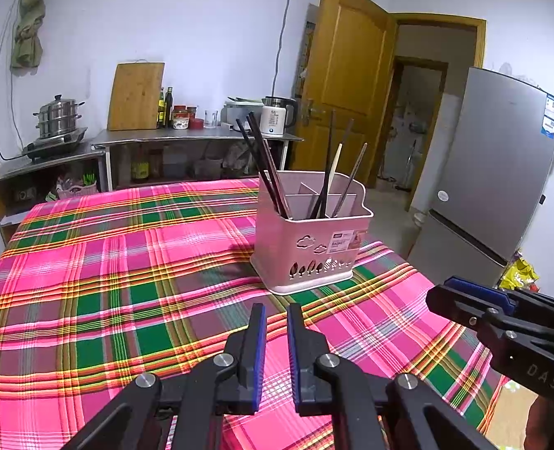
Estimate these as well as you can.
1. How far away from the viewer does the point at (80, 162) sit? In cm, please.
95.5 centimetres
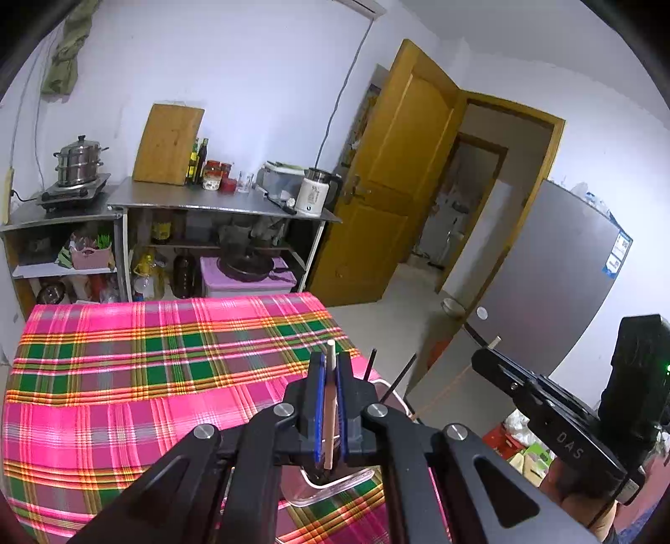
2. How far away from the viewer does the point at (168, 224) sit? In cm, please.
117.1 centimetres
